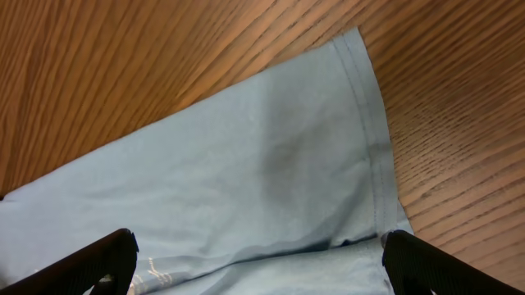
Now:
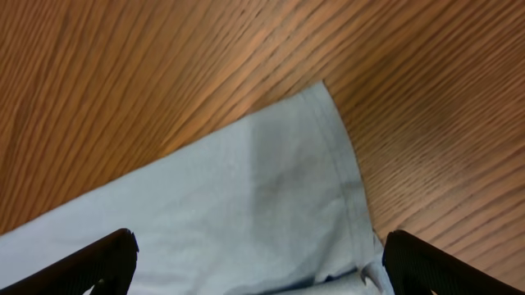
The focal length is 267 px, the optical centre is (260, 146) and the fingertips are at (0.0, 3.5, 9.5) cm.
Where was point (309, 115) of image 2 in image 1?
[338, 67]
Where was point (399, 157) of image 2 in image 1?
[434, 119]
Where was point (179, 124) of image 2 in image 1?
[195, 76]
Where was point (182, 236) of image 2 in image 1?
[195, 193]
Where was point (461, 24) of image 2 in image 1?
out of view
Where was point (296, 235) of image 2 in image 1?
[314, 197]
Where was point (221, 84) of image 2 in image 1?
[242, 31]
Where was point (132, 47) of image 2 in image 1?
out of view
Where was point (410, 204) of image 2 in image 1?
[440, 171]
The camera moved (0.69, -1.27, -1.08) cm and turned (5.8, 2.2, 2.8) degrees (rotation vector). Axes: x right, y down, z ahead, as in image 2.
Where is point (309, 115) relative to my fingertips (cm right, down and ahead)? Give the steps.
Match in image 1: (338, 67)
Lens distortion: small
With the camera's turn undone = (338, 67) rotated by (-5.8, -2.2, -2.8) degrees = (322, 93)
Disparity in y = 93 − 115 = -22 px
Pixels from centre = 93 − 146 = -53 px
Depth = (focal length × move down − pixels from centre × move ahead) / disparity = (267 × (-1.27) − (-53) × (-1.08)) / (-22) = (-339.09 − 57.24) / (-22) = -396.33 / (-22) = 18.0 cm
Right of the camera = (x − centre x) × depth / focal length = (309 − 260) × 18.0 / 267 = 3.3 cm
Down from the camera = (y − centre y) × depth / focal length = (115 − 146) × 18.0 / 267 = -2.1 cm
From the fingertips = (right, down, depth) − fingertips = (3.3, -2.1, 18.0) − (0.0, 3.5, 9.5) = (3.3, -5.6, 8.5) cm
Between the fingers? no
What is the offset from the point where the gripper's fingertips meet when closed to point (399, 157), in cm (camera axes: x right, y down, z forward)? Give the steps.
Match in image 1: (434, 119)
Lens distortion: small
With the camera's turn undone = (434, 119) rotated by (-5.8, -2.2, -2.8) degrees = (418, 138)
Disparity in x = 418 − 399 = 19 px
Pixels from centre = 418 − 260 = 158 px
Depth = (focal length × move right − pixels from centre × move ahead) / disparity = (267 × 0.69 − 158 × (-1.08)) / 19 = (184.23 − (-170.64)) / 19 = 354.87 / 19 = 18.7 cm
Right of the camera ≈ 9.9 cm
Down from the camera ≈ 0.8 cm
From the fingertips = (right, down, depth) − fingertips = (9.9, 0.8, 18.7) − (0.0, 3.5, 9.5) = (9.9, -2.7, 9.2) cm
Between the fingers? no
